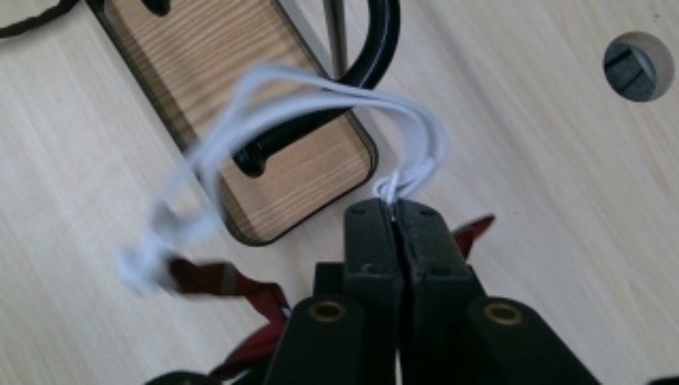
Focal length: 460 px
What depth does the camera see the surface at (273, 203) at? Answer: 28.7 centimeters
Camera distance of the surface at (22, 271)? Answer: 28.9 centimeters
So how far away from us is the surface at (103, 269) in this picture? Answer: 29.1 centimeters
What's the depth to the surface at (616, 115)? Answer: 30.8 centimeters
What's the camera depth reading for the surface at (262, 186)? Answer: 28.8 centimeters
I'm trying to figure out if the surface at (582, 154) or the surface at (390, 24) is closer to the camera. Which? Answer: the surface at (390, 24)
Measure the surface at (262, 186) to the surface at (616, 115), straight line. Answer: 23.8 centimeters
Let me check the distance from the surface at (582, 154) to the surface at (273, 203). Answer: 20.5 centimeters
